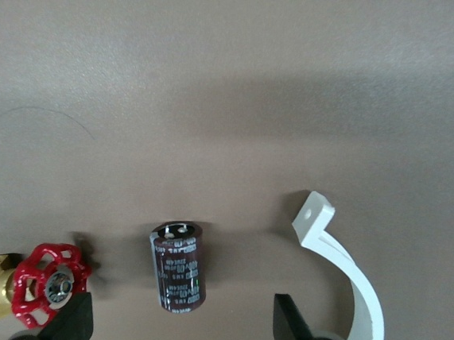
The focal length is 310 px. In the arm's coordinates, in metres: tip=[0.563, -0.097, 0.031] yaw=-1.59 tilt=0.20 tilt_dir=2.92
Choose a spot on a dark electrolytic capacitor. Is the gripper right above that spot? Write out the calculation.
Dark electrolytic capacitor: at (178, 266)
Spot straight below the gripper: (184, 298)
Offset right in the image ≈ -0.003 m
Offset up in the image ≈ 0.021 m
Image right, in the arm's axes = (cos(yaw), sin(yaw)) = (cos(-1.59), sin(-1.59)) = (-0.019, -1.000)
Image up, in the arm's axes = (-sin(yaw), cos(yaw)) = (1.000, -0.019)
Move = offset right × image right + offset up × image up = -0.003 × (-0.019, -1.000) + 0.021 × (1.000, -0.019) = (0.021, 0.003) m
New position = tip + move = (0.563, -0.097) + (0.021, 0.003) = (0.584, -0.094) m
Distance to move = √(0.021² + 0.003²) = 0.021 m
Lined up (within 0.02 m)? 0.021 ≥ 0.02, so no
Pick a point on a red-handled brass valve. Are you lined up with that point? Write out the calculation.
Red-handled brass valve: at (37, 283)
Spot straight below the gripper: (184, 298)
Offset right in the image ≈ -0.077 m
Offset up in the image ≈ 0.015 m
Image right, in the arm's axes = (cos(yaw), sin(yaw)) = (cos(-1.59), sin(-1.59)) = (-0.019, -1.000)
Image up, in the arm's axes = (-sin(yaw), cos(yaw)) = (1.000, -0.019)
Move = offset right × image right + offset up × image up = -0.077 × (-0.019, -1.000) + 0.015 × (1.000, -0.019) = (0.016, 0.077) m
New position = tip + move = (0.563, -0.097) + (0.016, 0.077) = (0.579, -0.020) m
Distance to move = √(0.016² + 0.077²) = 0.079 m
Lined up (within 0.02 m)? 0.079 ≥ 0.02, so no
